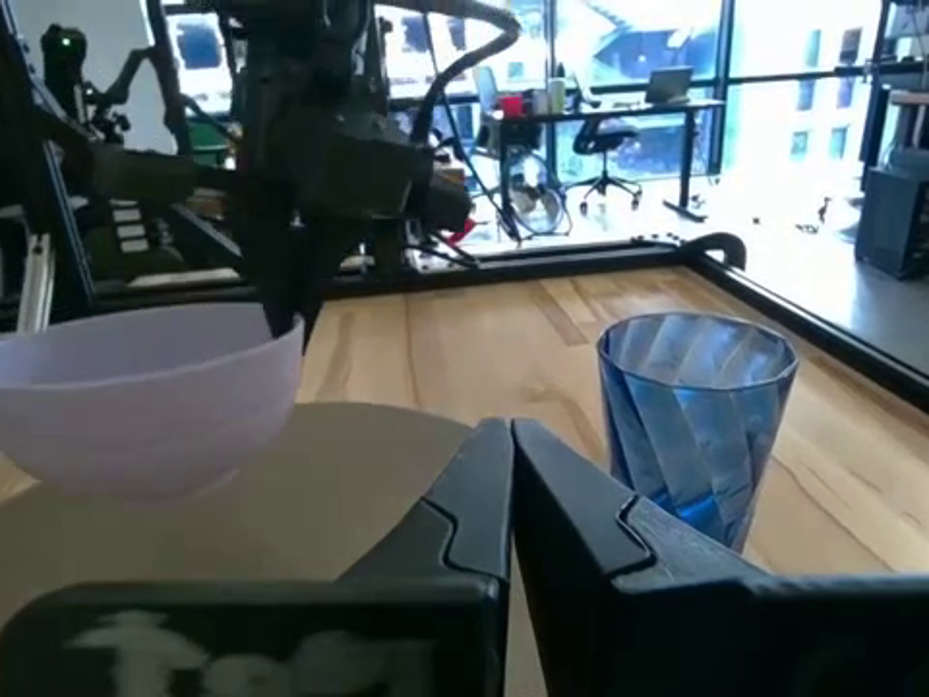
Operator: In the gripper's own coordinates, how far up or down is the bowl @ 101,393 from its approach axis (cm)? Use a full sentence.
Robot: The up/down offset of the bowl @ 101,393 from the tool axis, in the tool frame, is 3.8 cm down.
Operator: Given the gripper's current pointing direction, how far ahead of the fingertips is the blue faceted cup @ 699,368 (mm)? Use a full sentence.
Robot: The forward distance from the fingertips along the tool axis to the blue faceted cup @ 699,368 is 195 mm.
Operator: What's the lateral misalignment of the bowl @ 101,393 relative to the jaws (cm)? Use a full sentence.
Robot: In the left-right direction, the bowl @ 101,393 is displaced from the claw by 13.7 cm left.
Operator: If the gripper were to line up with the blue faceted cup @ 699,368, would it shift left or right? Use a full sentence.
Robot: Measured against the claw, the blue faceted cup @ 699,368 lies right.
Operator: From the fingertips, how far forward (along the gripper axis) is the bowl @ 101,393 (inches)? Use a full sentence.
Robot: The gripper's remaining advance to be level with the bowl @ 101,393 is 4.1 in.
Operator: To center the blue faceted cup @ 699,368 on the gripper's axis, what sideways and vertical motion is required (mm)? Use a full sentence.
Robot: The alignment correction needed for the blue faceted cup @ 699,368 in the end effector's frame is 108 mm right and 66 mm down.
